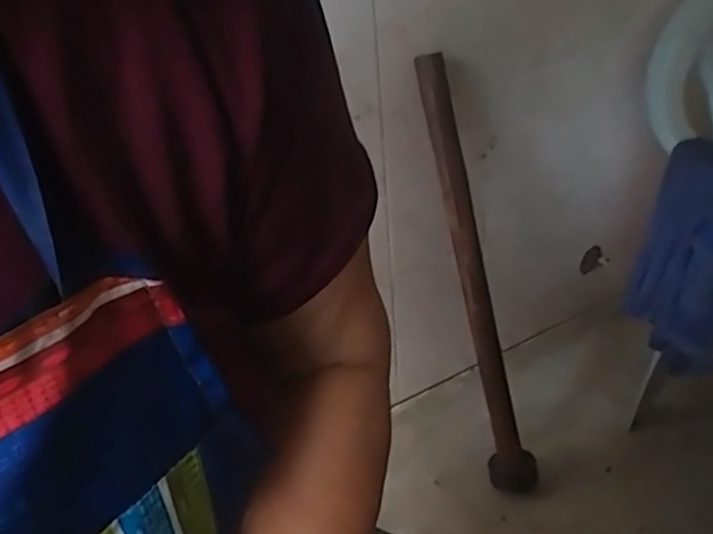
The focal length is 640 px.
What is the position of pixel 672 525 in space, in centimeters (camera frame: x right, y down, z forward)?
(50.3, 41.2, 102.0)

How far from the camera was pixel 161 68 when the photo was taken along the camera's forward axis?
6.90 inches

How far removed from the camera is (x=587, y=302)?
144.4 centimetres

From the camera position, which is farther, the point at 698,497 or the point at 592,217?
the point at 592,217

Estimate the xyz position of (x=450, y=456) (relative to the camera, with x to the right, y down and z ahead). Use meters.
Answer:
(0.172, 0.349, 1.176)

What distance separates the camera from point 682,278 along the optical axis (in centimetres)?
82.4

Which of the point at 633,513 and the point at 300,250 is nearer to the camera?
the point at 300,250

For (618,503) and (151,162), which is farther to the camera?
(618,503)

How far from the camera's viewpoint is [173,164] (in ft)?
0.620

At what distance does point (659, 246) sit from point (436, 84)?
0.389m

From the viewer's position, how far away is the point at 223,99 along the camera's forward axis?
19.2 centimetres

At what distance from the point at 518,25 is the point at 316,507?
36.34 inches

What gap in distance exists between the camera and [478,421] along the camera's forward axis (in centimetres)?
134.2

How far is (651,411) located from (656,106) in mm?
586

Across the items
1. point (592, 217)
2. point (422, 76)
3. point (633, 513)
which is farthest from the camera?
point (592, 217)

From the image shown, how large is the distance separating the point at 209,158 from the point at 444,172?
0.817m

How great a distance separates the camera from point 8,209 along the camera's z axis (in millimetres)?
156

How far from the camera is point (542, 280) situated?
1.410 metres

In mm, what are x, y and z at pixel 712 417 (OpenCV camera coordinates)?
(599, 254, 1079)

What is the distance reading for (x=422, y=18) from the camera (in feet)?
3.150

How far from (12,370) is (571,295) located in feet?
4.640

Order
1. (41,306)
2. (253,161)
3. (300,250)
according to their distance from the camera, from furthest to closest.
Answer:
1. (300,250)
2. (253,161)
3. (41,306)

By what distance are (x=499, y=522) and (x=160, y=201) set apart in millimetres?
1044
